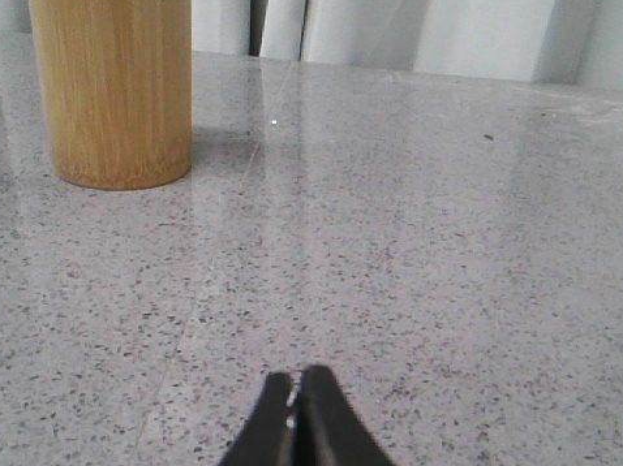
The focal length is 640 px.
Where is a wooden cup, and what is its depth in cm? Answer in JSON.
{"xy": [108, 4], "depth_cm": 29.1}
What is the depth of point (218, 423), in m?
0.206
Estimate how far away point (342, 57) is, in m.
0.660
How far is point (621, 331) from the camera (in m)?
0.268
